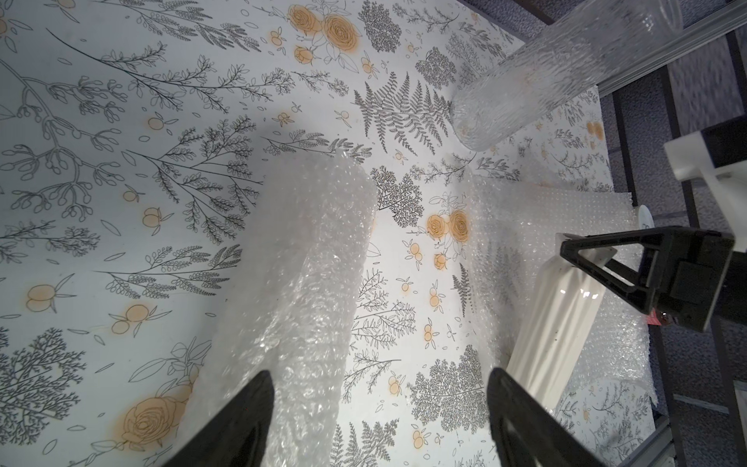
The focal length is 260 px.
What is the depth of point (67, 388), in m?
0.158
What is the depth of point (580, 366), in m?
0.424
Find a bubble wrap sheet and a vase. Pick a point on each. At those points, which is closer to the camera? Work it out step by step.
Bubble wrap sheet: at (519, 213), depth ≈ 40.4 cm
Vase: at (608, 33), depth ≈ 21.4 cm
Comparison: 21.4 < 40.4
Closer to the camera: vase
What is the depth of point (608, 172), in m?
0.590
